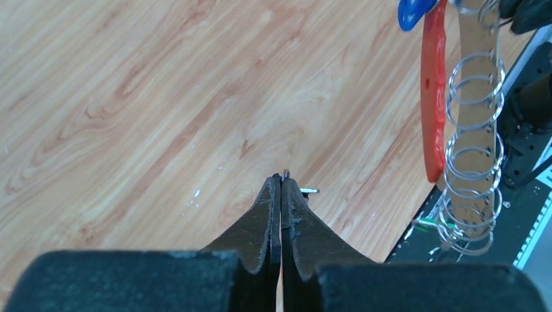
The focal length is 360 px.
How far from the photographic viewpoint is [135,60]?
434 mm

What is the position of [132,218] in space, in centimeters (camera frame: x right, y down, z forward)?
(-15.6, 6.8, 39.5)

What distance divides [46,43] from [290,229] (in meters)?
0.470

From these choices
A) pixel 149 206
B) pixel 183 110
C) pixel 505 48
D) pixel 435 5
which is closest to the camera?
pixel 435 5

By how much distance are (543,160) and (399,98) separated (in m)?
0.189

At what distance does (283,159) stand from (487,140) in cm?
28.2

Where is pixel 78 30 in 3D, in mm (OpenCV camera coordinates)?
(-244, -156, 439)

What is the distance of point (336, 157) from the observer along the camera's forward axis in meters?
0.422

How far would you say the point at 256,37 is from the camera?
450 millimetres

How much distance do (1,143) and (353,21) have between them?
446mm

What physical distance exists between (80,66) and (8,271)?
237 mm

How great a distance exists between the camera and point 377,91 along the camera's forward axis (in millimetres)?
443

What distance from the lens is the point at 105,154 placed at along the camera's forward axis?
408 millimetres

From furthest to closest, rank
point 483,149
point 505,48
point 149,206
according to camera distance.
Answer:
point 505,48 → point 149,206 → point 483,149

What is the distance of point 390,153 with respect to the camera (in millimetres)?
427

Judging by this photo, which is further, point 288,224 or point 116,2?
point 116,2

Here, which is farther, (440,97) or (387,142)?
(387,142)

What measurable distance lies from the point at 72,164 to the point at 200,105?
0.515ft

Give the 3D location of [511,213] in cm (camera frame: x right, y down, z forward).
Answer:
(27.7, 6.8, 41.4)

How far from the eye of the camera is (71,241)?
387mm

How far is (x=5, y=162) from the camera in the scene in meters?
0.401

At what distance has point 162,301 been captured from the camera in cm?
3.1

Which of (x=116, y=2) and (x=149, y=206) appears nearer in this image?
(x=149, y=206)
